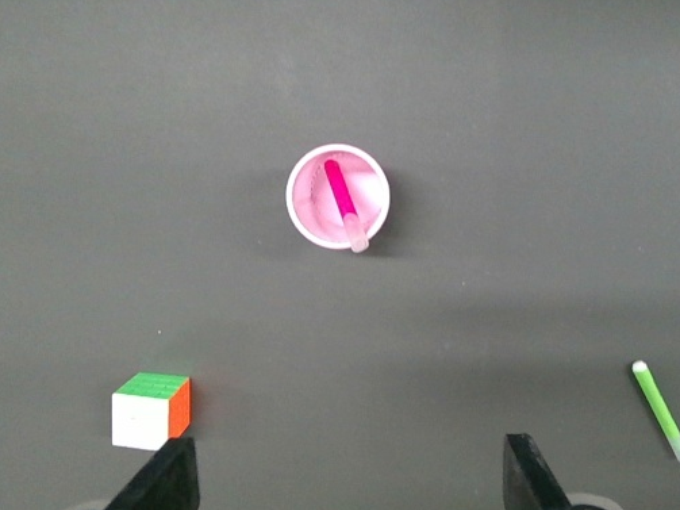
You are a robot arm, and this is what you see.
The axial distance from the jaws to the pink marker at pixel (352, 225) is 30 cm.
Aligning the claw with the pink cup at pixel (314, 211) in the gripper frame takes 6 cm to the left and 9 cm up.
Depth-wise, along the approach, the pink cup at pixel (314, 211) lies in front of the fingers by 36 cm.
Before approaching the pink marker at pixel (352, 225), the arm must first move 2 cm to the left and 8 cm up.
